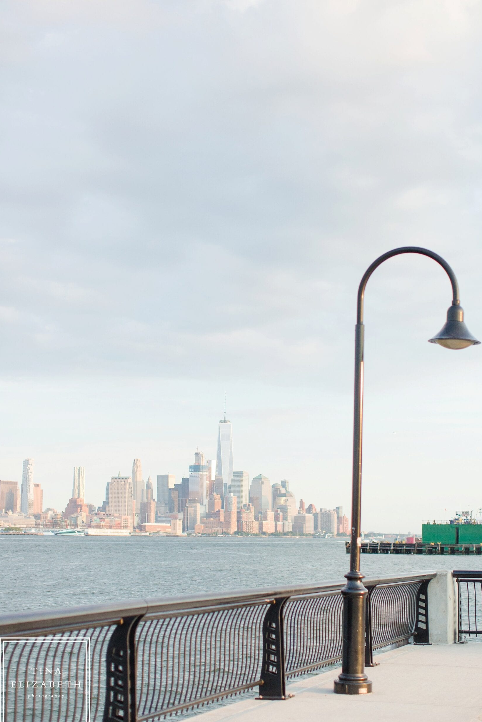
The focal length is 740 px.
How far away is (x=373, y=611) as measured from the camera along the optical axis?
11721mm

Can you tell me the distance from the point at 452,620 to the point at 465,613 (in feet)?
74.2

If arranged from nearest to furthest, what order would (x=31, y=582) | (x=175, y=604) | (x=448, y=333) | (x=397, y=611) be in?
(x=175, y=604), (x=448, y=333), (x=397, y=611), (x=31, y=582)

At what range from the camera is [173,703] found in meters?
7.37

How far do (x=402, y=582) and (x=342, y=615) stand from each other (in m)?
1.17

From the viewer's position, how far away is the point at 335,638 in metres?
11.2

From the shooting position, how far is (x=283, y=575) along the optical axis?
78.2 m

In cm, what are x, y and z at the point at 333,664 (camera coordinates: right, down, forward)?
(139, 453, 1102)

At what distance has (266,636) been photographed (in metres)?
8.71

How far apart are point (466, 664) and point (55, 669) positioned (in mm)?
10900

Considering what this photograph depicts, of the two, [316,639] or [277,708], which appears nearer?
[277,708]

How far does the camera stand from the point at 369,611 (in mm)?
11284

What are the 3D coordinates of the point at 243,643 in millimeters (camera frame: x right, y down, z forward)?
(34, 3596, 9385)

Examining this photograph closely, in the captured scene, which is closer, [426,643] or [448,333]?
[448,333]

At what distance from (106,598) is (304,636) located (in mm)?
42608

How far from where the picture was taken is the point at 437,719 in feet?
24.6

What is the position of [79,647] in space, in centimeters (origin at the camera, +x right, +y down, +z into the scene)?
(-175, 311, 799)

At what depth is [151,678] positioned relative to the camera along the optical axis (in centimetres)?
2070

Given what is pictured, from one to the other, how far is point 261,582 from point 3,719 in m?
57.7

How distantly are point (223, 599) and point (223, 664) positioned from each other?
1.74 metres

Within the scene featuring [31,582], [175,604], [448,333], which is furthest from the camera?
[31,582]

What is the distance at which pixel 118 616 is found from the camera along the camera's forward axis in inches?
240
